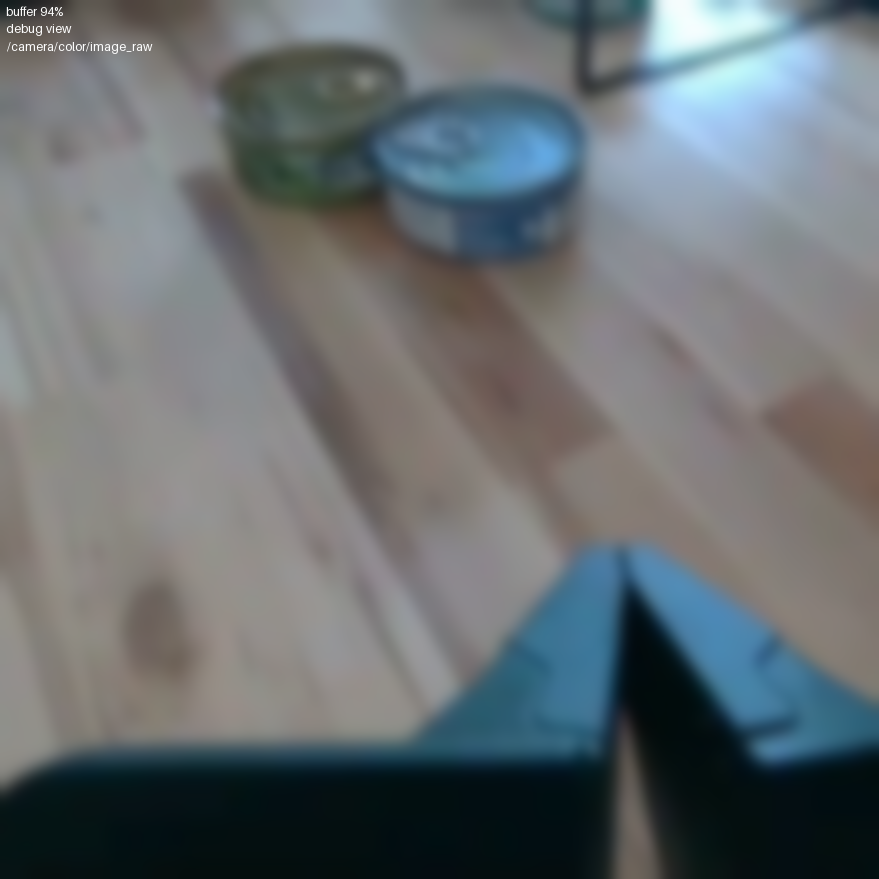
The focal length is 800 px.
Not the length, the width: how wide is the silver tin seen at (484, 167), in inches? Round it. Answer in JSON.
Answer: {"answer_in": 3}
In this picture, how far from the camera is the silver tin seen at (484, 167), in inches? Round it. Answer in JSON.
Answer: {"answer_in": 12}
